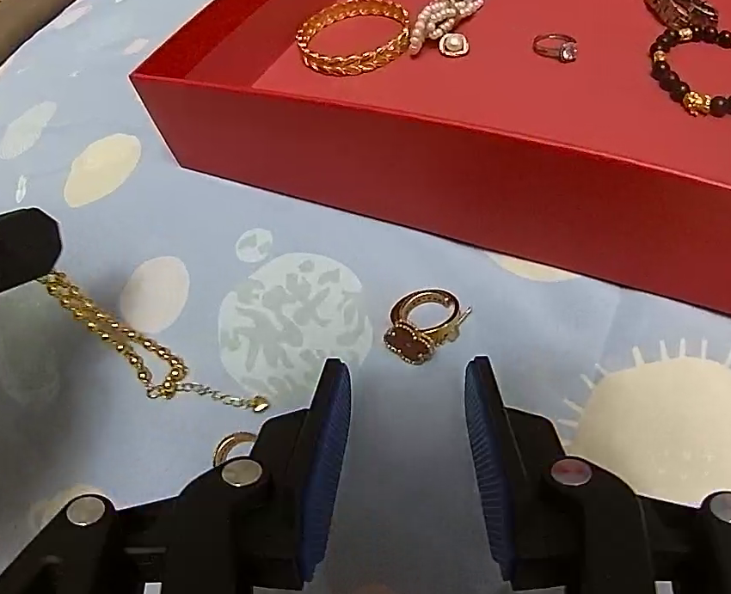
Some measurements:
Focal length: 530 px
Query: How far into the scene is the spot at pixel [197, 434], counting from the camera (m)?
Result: Depth: 0.148 meters.
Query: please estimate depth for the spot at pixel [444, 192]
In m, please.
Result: It's 0.146 meters away.
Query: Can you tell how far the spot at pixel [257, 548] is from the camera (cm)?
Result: It's about 7.1 centimeters away.
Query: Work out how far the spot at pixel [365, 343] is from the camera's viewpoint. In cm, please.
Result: Looks like 15.3 centimeters.
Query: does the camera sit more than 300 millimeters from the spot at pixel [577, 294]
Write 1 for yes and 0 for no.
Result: 0
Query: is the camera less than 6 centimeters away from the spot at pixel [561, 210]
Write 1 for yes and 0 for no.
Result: 0
